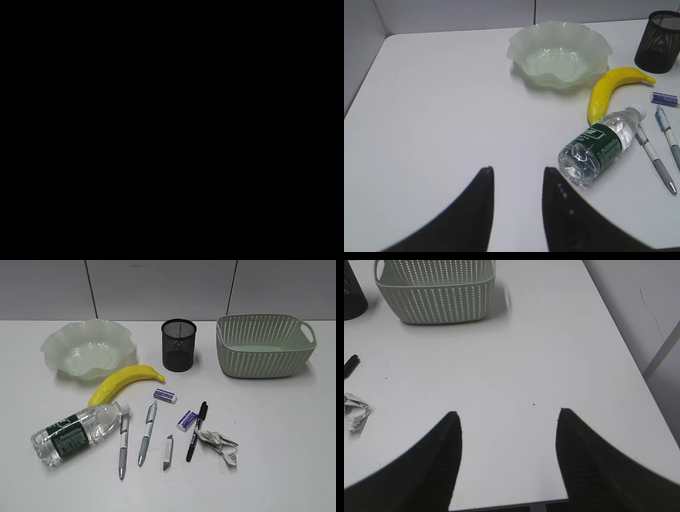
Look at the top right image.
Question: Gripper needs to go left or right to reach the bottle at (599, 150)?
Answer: Right

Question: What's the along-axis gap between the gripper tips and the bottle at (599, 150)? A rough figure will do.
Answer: 0.21 m

